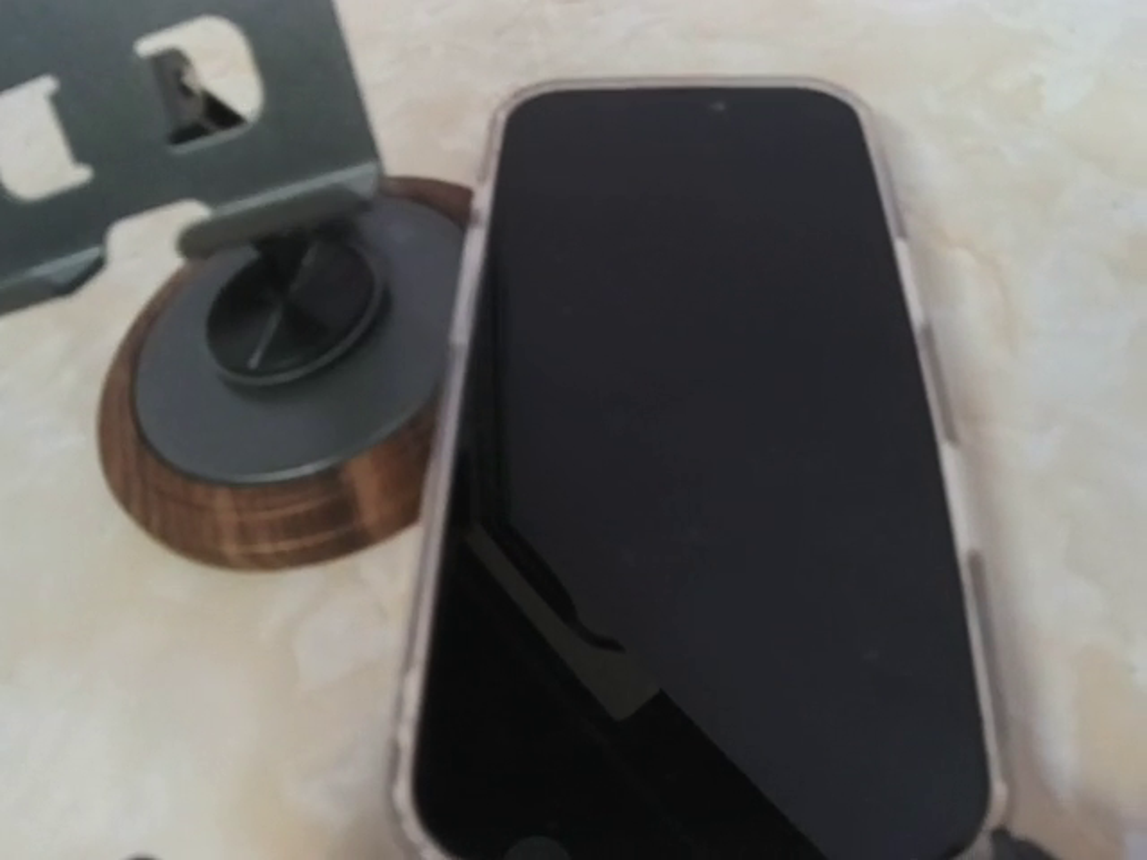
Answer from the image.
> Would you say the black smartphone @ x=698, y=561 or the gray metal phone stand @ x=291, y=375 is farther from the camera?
the gray metal phone stand
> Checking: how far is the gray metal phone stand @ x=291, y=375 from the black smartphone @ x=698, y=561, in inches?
3.1 inches
